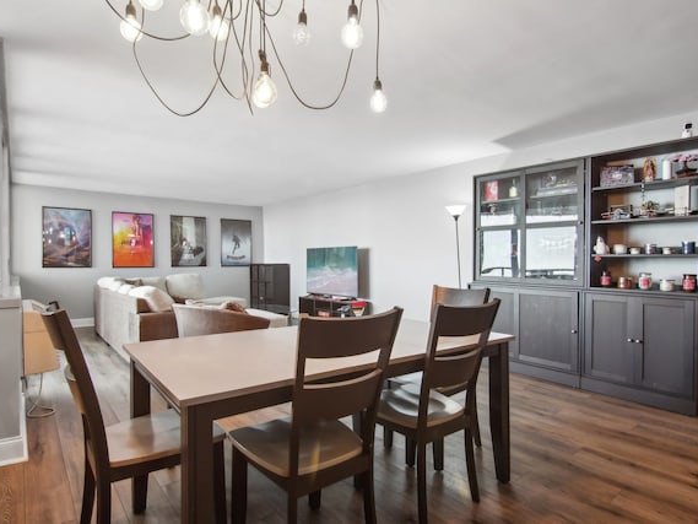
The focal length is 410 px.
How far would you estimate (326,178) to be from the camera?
19.8 feet

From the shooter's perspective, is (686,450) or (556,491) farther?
(686,450)

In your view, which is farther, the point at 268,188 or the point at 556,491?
the point at 268,188

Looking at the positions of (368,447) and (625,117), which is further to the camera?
(625,117)

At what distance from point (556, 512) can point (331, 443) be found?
115cm

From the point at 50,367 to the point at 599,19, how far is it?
4238mm

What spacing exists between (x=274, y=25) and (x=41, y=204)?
20.9 feet

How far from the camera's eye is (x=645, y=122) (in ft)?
11.6

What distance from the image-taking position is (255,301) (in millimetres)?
8572

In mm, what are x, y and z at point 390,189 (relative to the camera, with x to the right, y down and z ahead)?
(604, -1044, 5956)

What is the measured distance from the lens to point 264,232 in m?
9.02

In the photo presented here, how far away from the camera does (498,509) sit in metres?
1.89

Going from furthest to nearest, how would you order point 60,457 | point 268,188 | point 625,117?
point 268,188 > point 625,117 > point 60,457

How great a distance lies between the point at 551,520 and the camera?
181 centimetres

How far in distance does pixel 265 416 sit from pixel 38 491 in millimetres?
1308

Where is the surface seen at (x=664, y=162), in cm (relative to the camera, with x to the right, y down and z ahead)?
(255, -80, 330)

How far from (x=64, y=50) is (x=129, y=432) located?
2143mm

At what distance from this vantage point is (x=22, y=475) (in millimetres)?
2214

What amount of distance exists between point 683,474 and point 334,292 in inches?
192

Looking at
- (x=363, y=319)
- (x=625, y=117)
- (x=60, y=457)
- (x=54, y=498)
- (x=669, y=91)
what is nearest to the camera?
(x=363, y=319)

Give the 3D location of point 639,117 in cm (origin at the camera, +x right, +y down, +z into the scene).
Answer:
(244, -121, 342)

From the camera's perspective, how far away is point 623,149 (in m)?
3.44

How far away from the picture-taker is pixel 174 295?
7.07 m
